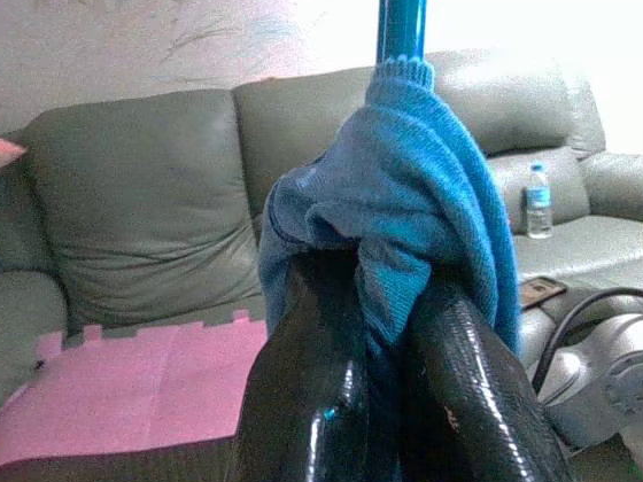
Question: Roughly how far is the spot at pixel (77, 340) from the spot at pixel (379, 99) in the actual scene?
A. 2.80 m B. 4.50 m C. 1.09 m D. 1.75 m
Answer: C

Question: Depth to the spot at pixel (323, 280), please.
A. 0.20 m B. 0.33 m C. 0.12 m D. 0.07 m
Answer: D

Question: I'm trying to tell which is farther from the camera, the spot at pixel (416, 149) or the spot at pixel (70, 425).
A. the spot at pixel (416, 149) B. the spot at pixel (70, 425)
Answer: B

Question: The spot at pixel (420, 352) is how far from the spot at pixel (70, 425)?
A. 1.54 m B. 0.88 m
Answer: B

Question: For my depth test, please say which of the spot at pixel (420, 352) and the spot at pixel (77, 340) is the farther object.
A. the spot at pixel (420, 352) B. the spot at pixel (77, 340)
Answer: B

